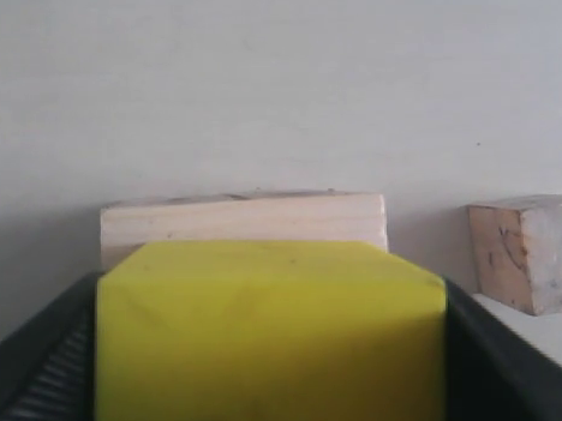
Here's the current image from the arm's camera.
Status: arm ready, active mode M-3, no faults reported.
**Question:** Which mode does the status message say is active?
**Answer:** The status message says the active mode is M-3.

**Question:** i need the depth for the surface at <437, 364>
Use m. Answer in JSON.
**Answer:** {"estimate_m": 0.104}

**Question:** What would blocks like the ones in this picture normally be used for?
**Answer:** Stacking or building, often as toys

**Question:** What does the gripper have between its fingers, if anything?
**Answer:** A yellow block

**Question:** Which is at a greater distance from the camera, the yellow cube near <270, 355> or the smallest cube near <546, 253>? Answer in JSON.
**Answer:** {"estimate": "smallest cube"}

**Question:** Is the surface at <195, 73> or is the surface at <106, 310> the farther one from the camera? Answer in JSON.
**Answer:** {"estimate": "surface at <195, 73>"}

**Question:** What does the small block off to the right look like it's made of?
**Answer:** It looks like it is made of wood.

